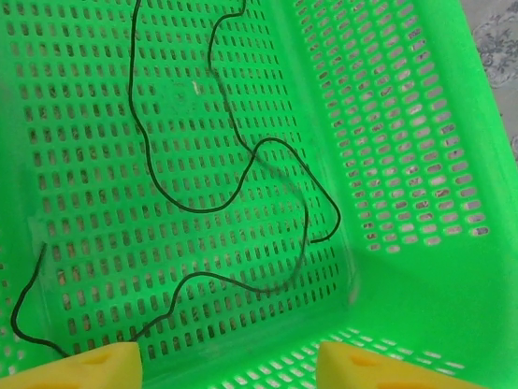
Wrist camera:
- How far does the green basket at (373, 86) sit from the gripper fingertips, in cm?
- 20 cm.
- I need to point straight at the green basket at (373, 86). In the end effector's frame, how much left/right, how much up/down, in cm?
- 9 cm to the right; 5 cm up.
